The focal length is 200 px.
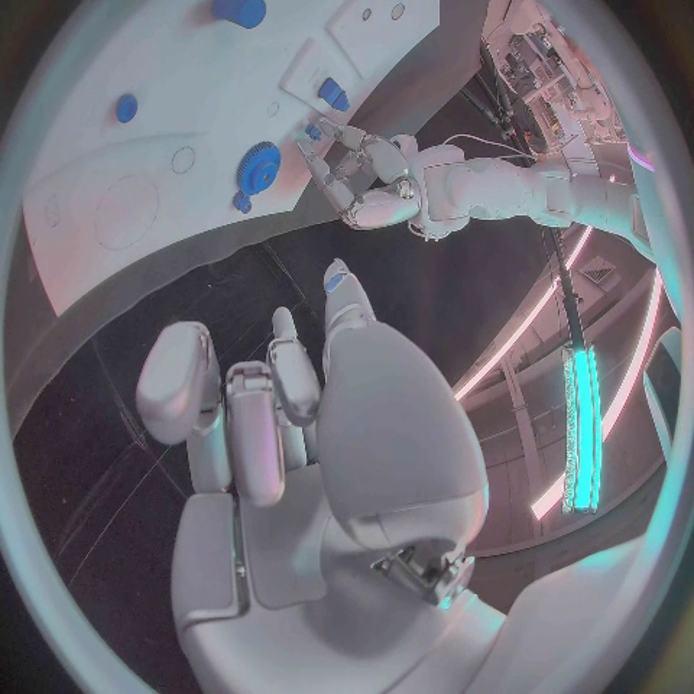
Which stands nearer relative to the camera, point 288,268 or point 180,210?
point 180,210

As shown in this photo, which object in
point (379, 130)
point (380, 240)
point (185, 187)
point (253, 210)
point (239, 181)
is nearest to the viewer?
point (185, 187)

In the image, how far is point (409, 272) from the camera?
873mm

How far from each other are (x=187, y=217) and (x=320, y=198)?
339mm

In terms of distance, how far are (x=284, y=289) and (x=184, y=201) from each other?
760mm

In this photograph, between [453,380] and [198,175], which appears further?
[453,380]

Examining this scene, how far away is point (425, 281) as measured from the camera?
880mm

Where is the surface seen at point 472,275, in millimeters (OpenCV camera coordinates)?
(666, -284, 826)

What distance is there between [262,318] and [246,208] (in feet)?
2.002

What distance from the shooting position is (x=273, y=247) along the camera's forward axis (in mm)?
881

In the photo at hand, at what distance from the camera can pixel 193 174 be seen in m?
0.131

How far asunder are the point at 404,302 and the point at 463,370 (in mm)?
575

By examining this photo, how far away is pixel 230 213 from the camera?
0.223 metres

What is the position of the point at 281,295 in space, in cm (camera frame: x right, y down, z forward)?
(-27.3, -18.7, 87.4)

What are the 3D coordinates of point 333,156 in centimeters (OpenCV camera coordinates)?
(-1.3, -29.0, 30.7)

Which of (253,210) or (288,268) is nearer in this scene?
(253,210)

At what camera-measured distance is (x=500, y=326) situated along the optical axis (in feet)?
2.973

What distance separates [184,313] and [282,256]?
0.503 meters

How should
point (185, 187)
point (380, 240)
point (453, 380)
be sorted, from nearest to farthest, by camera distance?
point (185, 187), point (380, 240), point (453, 380)

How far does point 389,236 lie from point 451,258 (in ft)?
1.035

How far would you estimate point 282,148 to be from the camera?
0.661 ft

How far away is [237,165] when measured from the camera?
17.0 cm

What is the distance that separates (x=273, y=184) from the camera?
0.251m
